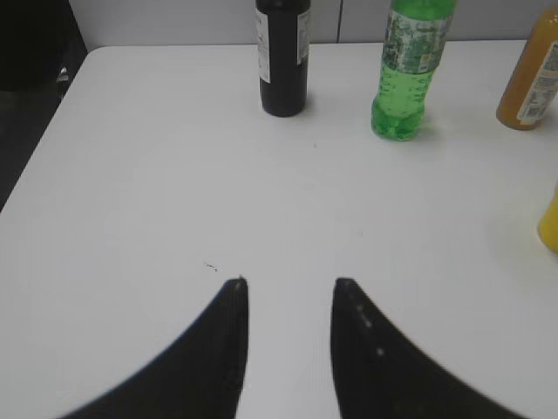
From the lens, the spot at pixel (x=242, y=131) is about 19.9 in away.
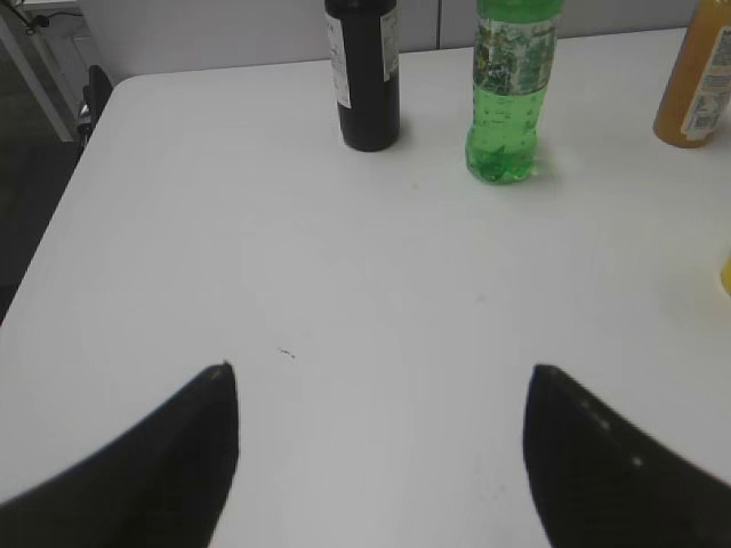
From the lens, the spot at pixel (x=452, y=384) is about 14.1 in away.
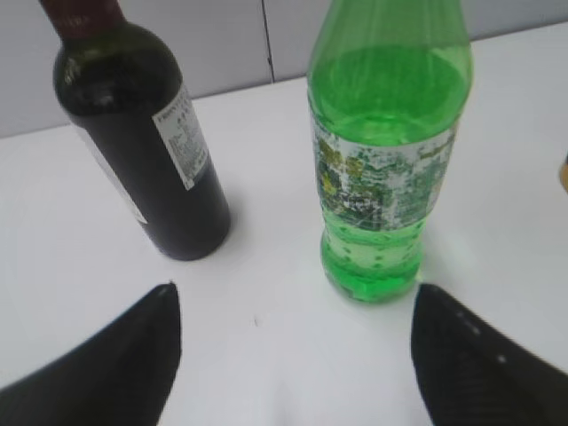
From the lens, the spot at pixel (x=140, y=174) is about 9.0 in away.
